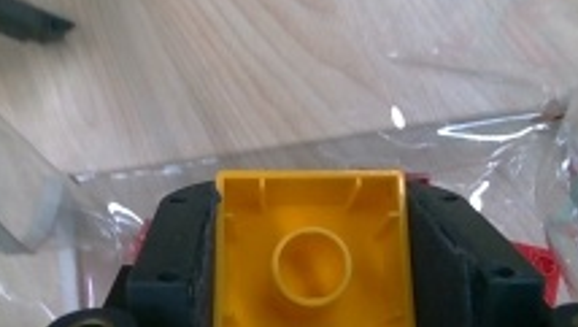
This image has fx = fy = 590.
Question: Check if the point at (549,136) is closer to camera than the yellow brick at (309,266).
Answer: No.

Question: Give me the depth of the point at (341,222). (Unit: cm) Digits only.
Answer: 10.1

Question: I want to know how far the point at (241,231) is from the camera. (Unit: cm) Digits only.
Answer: 10.3

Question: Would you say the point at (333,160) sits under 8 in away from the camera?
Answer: No.

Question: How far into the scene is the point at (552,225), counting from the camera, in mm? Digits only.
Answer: 269

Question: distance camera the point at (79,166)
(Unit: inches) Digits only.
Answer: 11.0

